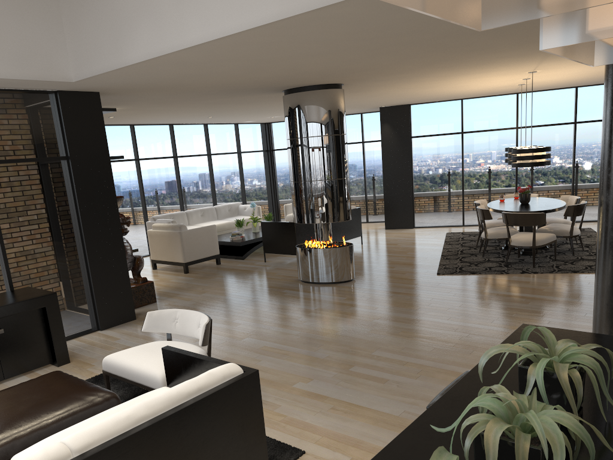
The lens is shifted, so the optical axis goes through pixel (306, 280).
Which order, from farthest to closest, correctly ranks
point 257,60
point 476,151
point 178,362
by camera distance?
point 476,151 → point 257,60 → point 178,362

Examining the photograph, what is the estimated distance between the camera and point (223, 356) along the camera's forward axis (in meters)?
5.17

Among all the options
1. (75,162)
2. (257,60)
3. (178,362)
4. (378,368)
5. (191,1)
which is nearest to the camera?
(178,362)

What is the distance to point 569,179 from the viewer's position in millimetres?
11036

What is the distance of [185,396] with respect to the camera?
2.54 m

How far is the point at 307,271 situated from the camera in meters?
7.75

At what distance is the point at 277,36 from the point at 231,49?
20.0 inches

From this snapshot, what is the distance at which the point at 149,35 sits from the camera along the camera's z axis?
4.38 metres

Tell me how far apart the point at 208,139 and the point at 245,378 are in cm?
1054

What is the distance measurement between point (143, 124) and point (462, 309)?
806cm

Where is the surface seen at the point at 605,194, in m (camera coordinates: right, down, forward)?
(1.62, -0.46, 2.86)

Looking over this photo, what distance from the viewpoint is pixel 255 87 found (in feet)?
22.1

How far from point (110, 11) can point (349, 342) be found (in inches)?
147

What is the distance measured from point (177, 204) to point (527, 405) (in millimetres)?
11435

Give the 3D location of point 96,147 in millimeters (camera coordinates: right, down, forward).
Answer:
(-2416, -1531, 6084)

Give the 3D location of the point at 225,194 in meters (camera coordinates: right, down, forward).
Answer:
(-1.99, -2.13, 13.03)

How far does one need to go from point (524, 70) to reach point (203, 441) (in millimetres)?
7013

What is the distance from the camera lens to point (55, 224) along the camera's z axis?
5.90 meters

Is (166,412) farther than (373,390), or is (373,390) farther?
(373,390)

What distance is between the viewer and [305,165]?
7327 millimetres

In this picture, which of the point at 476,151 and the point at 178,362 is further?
the point at 476,151

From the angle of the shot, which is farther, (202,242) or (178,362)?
(202,242)

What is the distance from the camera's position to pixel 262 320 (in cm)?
621
